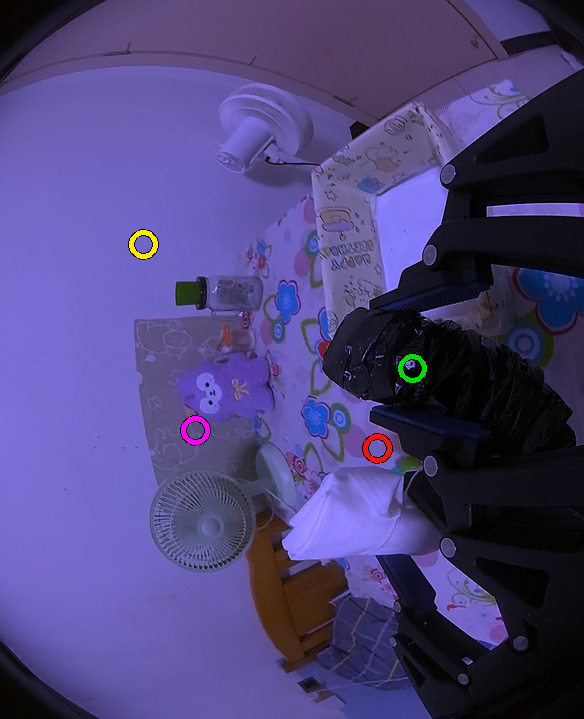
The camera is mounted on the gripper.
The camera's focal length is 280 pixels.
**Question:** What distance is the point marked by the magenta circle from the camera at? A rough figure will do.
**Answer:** ~25 inches

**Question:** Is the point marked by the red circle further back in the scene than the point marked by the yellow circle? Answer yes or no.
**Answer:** no

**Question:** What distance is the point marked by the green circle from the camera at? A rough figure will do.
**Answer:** ~4 inches

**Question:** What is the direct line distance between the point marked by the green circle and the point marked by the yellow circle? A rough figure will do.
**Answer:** ~29 inches

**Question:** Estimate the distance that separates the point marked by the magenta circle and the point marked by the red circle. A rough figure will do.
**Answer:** ~19 inches

